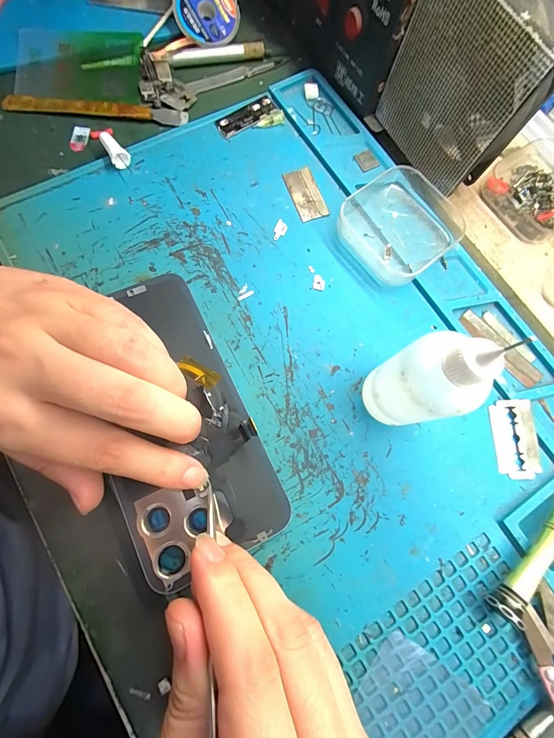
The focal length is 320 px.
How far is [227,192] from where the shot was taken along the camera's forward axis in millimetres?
211

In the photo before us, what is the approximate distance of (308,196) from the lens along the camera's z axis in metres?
0.211

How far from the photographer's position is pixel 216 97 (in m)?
0.230

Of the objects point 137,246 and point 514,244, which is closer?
point 137,246

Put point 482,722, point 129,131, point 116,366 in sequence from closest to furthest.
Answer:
1. point 116,366
2. point 482,722
3. point 129,131

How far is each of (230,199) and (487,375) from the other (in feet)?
0.597

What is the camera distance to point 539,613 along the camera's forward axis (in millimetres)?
158

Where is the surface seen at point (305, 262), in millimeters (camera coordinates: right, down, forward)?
(18, -67, 201)

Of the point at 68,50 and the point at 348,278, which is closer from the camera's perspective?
the point at 348,278

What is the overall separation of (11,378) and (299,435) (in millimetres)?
128

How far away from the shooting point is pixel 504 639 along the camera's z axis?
15.7 centimetres

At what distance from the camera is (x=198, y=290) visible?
192 mm

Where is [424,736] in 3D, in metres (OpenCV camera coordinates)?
(0.067, 0.167, 0.146)

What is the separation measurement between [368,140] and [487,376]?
196mm

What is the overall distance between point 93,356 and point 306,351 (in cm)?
10.9

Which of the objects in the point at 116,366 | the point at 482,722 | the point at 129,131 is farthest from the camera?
the point at 129,131

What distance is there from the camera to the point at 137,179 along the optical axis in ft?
0.679

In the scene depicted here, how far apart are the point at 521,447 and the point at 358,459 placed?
9.2 cm

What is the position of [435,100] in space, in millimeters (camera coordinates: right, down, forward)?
(91, -155, 184)

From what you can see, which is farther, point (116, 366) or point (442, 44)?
point (442, 44)

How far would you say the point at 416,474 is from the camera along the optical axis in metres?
0.174

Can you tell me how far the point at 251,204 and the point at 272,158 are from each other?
3.8 centimetres

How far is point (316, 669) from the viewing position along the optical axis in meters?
0.110
